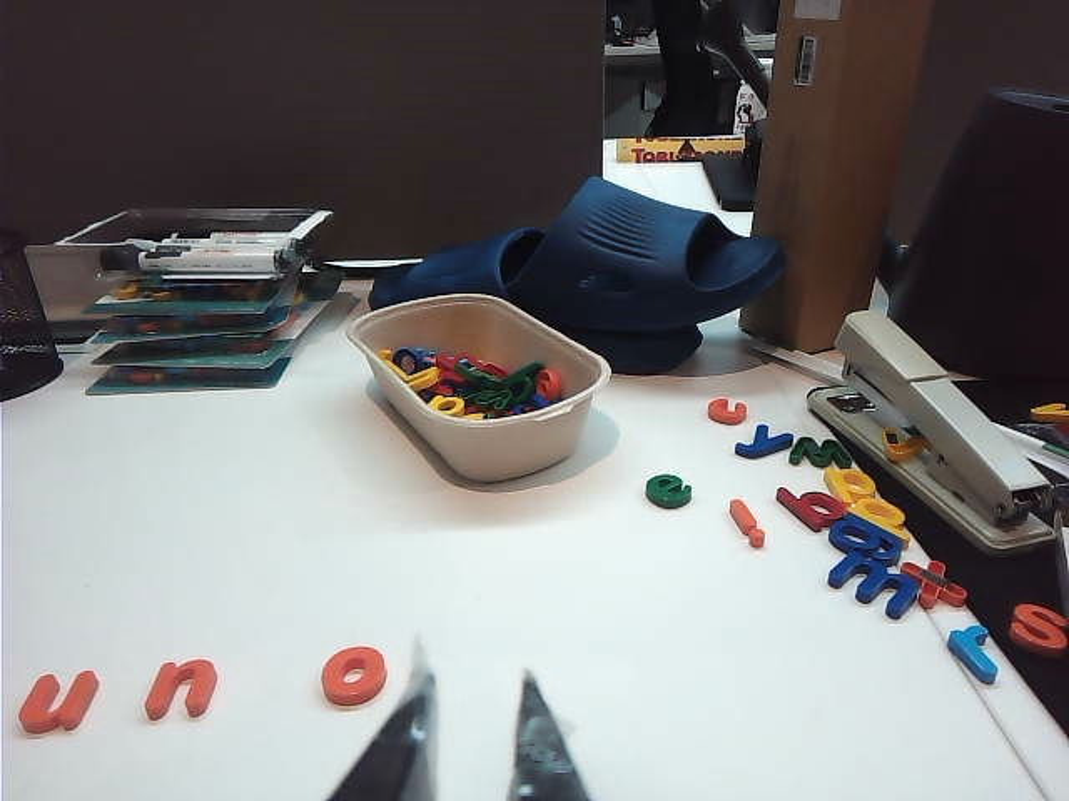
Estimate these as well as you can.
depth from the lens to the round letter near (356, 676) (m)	0.30
